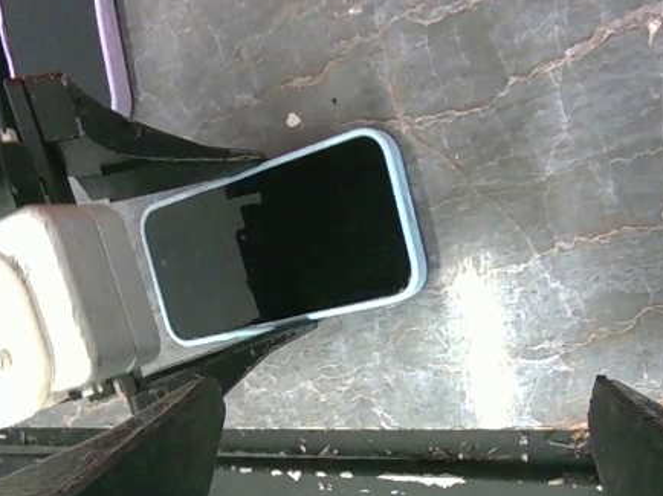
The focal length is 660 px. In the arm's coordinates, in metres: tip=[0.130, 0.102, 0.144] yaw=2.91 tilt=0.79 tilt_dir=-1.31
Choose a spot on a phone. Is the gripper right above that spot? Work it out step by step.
Phone: pixel (283, 248)
Spot straight below the gripper: (551, 299)
Gap right in the picture ~ -0.125 m
Gap up in the picture ~ 0.017 m
Picture right, in the arm's axes = (cos(yaw), sin(yaw)) = (cos(2.91), sin(2.91)) = (-0.973, 0.230)
Picture up, in the arm's axes = (-sin(yaw), cos(yaw)) = (-0.230, -0.973)
Move = gap right * picture right + gap up * picture up = -0.125 * (-0.973, 0.230) + 0.017 * (-0.230, -0.973) = (0.118, -0.045) m
New position = tip + move = (0.130, 0.102) + (0.118, -0.045) = (0.248, 0.057) m
Distance to move = sqrt(0.118**2 + (-0.045)**2) = 0.126 m
Lined up (within 0.02 m)? 0.126 >= 0.02, so no
